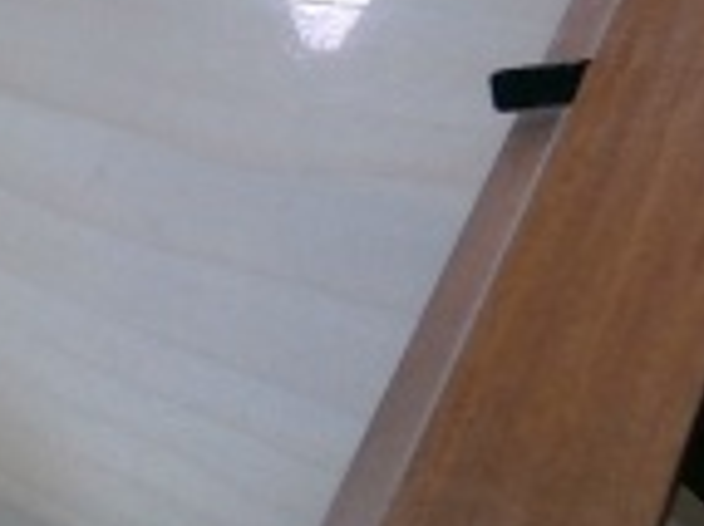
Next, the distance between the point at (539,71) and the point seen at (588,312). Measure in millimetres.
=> about 37 millimeters
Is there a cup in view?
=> No, there isn't one.
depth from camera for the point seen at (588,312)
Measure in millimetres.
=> about 76 millimeters
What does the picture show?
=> A blurry close-up of a shiny pale surface beside a diagonal brown wooden-looking strip, with a small black piece jutting out from it.
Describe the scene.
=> A pale, glossy surface with faint wavy streaks fills the left side, with a bright reflection near the top. A brown wood-like strip with a lighter bevelled edge runs diagonally down the right side. A small black piece sticks out from the strip over the pale surface near the top right.
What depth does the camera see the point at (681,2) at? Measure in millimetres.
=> about 87 millimeters
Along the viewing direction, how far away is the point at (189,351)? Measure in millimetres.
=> about 134 millimeters
